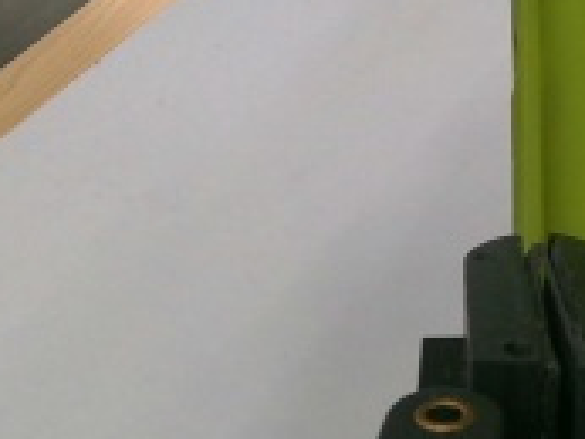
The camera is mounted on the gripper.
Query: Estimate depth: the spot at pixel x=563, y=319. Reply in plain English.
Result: Roughly 3.1 in from the viewpoint.
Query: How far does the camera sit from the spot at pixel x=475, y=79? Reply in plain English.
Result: Close to 11.8 in.
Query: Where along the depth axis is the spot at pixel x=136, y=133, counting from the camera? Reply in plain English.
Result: Its depth is about 14.2 in.
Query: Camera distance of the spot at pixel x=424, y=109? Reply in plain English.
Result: Approximately 11.8 in.
